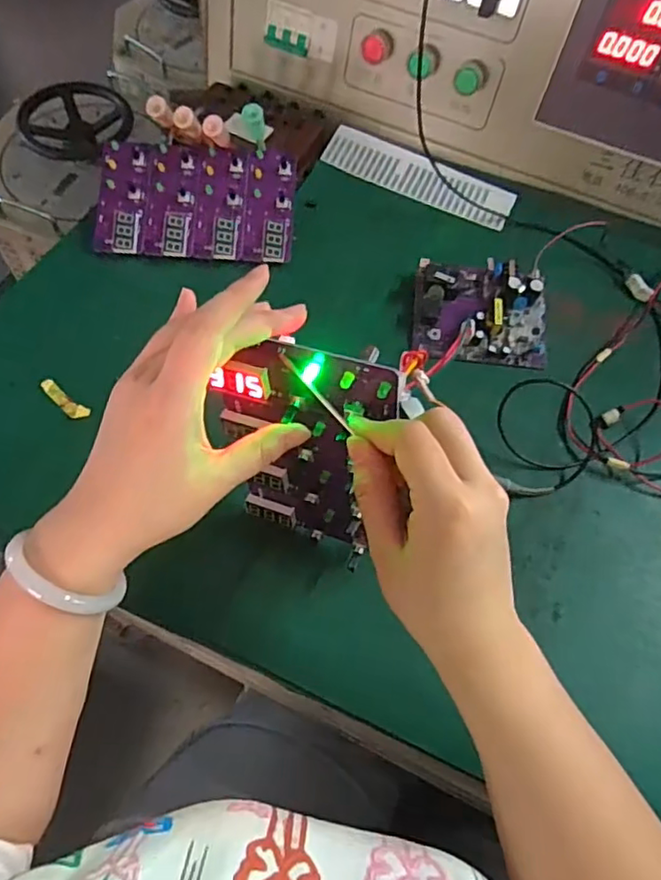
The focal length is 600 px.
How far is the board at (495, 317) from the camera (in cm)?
55.7
